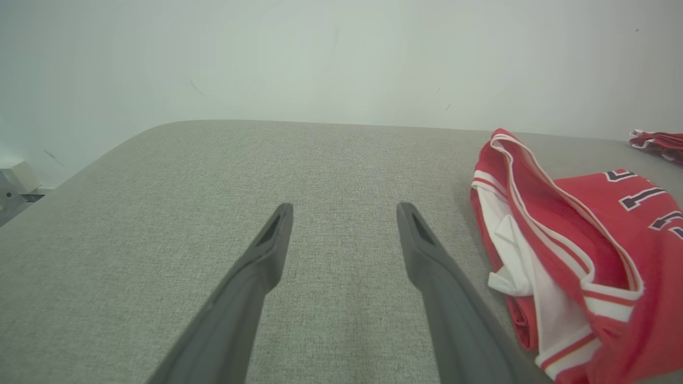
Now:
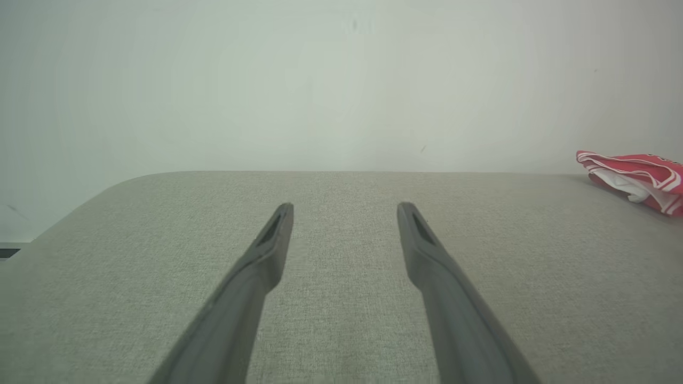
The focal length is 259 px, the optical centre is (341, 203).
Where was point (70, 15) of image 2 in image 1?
out of view
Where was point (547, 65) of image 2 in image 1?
[586, 21]
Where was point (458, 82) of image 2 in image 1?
[490, 36]
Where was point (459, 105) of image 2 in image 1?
[489, 62]
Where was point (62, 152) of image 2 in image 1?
[94, 100]
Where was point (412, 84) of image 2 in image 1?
[441, 36]
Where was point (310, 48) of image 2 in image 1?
out of view
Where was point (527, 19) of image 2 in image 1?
out of view
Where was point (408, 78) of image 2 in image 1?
[438, 29]
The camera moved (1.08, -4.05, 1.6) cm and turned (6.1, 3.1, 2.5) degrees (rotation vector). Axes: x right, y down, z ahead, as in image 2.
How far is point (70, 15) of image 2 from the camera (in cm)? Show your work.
Same point in image 1: out of view, so can't triangulate
Depth by eye ≈ 44.6 cm
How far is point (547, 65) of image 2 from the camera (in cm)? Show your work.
Same point in image 1: (586, 21)
Lens distortion: too large to triangulate
Depth by eye ≈ 56.9 cm
